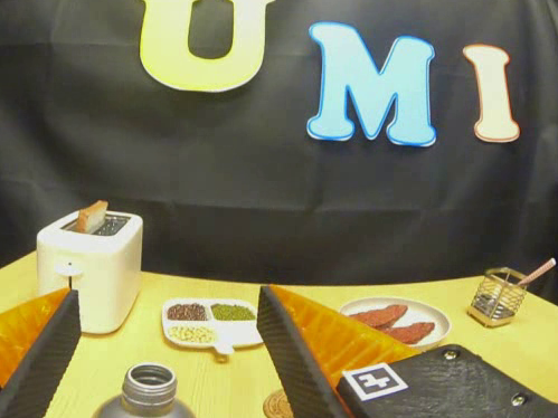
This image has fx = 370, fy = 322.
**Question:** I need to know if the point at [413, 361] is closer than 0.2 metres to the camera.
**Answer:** yep

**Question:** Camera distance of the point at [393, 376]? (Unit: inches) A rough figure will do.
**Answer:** roughly 3 inches

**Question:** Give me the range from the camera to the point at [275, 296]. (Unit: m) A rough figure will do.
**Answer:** roughly 0.15 metres

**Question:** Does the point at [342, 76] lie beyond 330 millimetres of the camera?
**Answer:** yep

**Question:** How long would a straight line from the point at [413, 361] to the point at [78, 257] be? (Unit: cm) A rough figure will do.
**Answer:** roughly 38 centimetres

